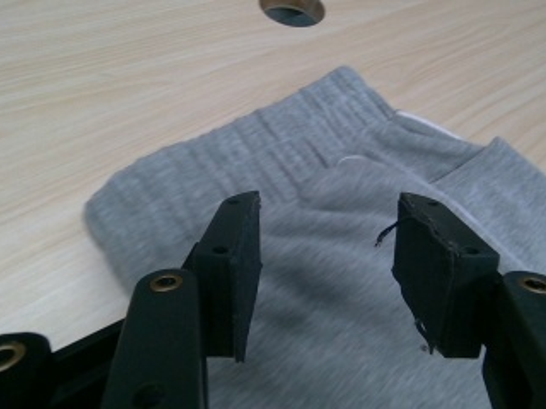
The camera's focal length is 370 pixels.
- Need depth of the point at [11, 273] from the camera. A rough figure will do.
- 16 cm
- Depth estimate for the ribbed waistband seen at [296, 154], please. A rough figure will do.
- 20 cm
- Which one is deeper in the image, the point at [12, 311] or the point at [444, 99]?
- The point at [444, 99]
- Any idea how far the point at [439, 275] is from the ribbed waistband seen at [296, 154]? A rough figure will do.
- 13 cm
